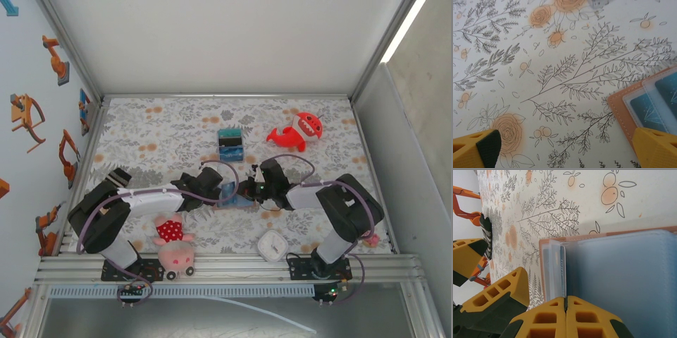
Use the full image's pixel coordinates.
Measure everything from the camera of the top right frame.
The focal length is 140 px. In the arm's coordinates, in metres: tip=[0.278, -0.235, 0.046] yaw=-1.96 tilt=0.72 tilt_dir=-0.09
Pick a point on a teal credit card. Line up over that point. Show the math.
Teal credit card: pixel (649, 111)
Spot straight below the gripper: (576, 130)
Offset right in the picture ≈ 0.062 m
Offset up in the picture ≈ 0.016 m
Picture right, in the arm's axes = (cos(yaw), sin(yaw)) = (cos(-1.96), sin(-1.96)) = (-0.379, -0.925)
Picture up, in the arm's axes = (-sin(yaw), cos(yaw)) = (0.925, -0.379)
Move = offset right × picture right + offset up × picture up = 0.062 × (-0.379, -0.925) + 0.016 × (0.925, -0.379) = (-0.009, -0.063) m
Target = tip + move = (0.278, -0.235) + (-0.009, -0.063) = (0.269, -0.298) m
Distance to move = √((-0.009)² + (-0.063)²) = 0.064 m
Lined up already (within 0.02 m)? 0.064 ≥ 0.02, so no
